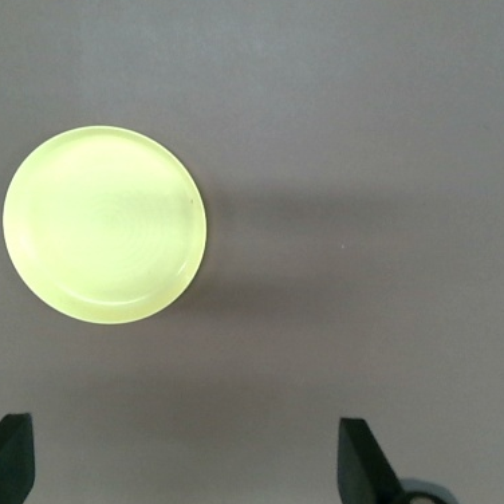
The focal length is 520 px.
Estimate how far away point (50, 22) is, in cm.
44.9
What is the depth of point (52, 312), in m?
0.510
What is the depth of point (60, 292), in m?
0.497
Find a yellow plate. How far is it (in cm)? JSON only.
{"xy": [103, 209], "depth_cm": 48.4}
